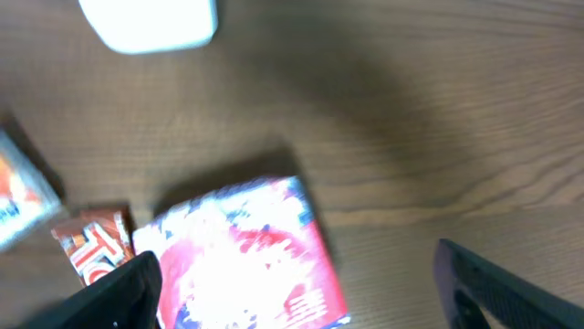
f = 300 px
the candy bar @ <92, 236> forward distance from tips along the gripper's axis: 4.2 in.
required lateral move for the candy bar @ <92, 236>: Left.
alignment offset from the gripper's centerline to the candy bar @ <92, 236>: Left by 5.9 in, down by 2.9 in.
